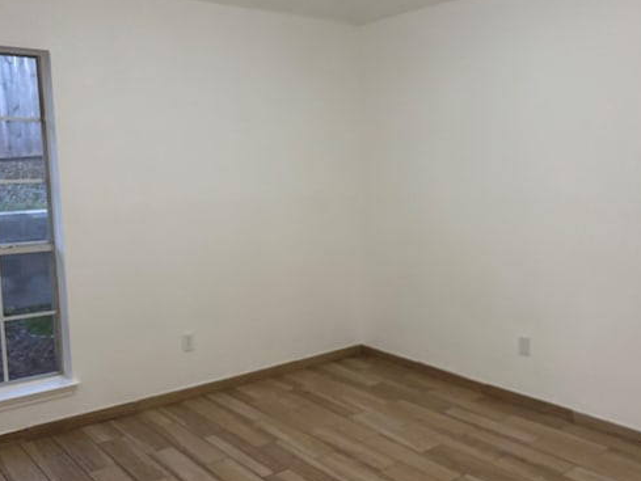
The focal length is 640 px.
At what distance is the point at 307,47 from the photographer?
437 cm

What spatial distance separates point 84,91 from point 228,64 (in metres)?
0.92

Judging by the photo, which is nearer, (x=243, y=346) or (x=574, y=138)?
(x=574, y=138)

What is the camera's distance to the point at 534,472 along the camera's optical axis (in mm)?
2904

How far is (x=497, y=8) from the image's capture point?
364cm

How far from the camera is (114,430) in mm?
3542

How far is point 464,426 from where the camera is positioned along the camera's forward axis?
3448 millimetres

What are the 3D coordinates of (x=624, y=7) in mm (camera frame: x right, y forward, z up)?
(1478, 3059, 1134)

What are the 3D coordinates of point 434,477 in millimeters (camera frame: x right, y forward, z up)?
(521, 2894, -1084)

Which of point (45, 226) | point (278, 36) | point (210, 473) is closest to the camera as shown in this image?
point (210, 473)

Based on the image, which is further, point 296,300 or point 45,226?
point 296,300

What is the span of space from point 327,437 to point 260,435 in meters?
0.36

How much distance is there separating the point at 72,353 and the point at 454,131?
259 cm

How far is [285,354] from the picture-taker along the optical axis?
4.43 metres

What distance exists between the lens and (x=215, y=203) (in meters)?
4.03

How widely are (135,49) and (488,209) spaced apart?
7.35ft

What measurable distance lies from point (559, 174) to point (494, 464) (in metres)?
1.55

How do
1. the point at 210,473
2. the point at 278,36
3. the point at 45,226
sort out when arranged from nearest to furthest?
1. the point at 210,473
2. the point at 45,226
3. the point at 278,36

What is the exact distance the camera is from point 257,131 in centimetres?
418

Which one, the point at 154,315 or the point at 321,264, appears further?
the point at 321,264

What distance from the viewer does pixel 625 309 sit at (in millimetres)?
3191

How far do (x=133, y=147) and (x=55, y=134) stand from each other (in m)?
0.41

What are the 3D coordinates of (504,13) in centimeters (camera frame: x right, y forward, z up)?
(105, 361, 129)
